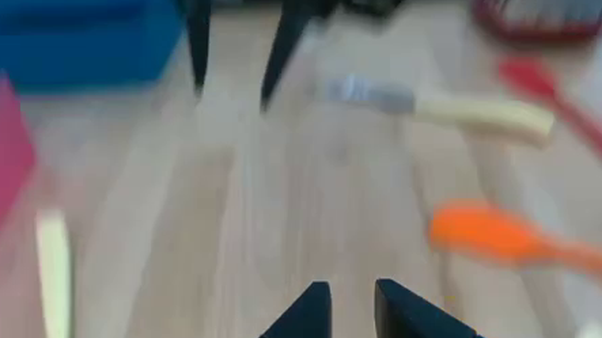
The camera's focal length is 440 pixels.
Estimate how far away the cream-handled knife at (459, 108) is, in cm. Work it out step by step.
Actual span ≈ 19.2 cm
Edges: (335, 81), (551, 128)
Span in pixels = √((551 - 335)² + (128 - 81)²) = 221 px
Distance from the camera = focal length · actual span / span in pixels = 440 · 19.2 / 221 = 38.2 cm
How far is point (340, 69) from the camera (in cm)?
43.6
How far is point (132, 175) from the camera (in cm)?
35.1
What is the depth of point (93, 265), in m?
0.291
